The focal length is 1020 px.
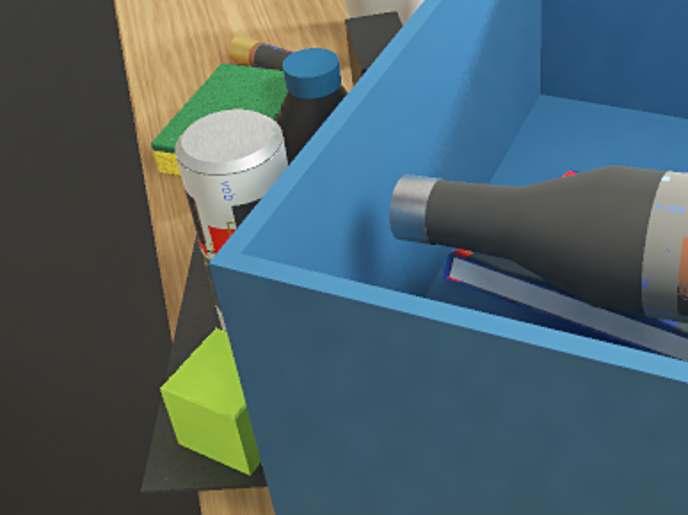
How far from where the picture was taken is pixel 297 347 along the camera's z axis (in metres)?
0.396

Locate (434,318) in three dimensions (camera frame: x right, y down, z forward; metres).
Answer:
(0.031, 0.021, 0.351)

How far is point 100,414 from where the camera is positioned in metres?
1.463

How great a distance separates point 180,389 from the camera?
1.661 ft

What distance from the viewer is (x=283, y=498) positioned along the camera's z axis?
47.9 cm

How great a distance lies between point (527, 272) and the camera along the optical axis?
17.67 inches

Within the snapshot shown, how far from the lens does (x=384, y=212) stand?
51.3 centimetres

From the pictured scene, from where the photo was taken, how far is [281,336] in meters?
0.396

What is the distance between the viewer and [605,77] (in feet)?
2.330

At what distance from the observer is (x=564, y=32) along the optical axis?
0.702 metres
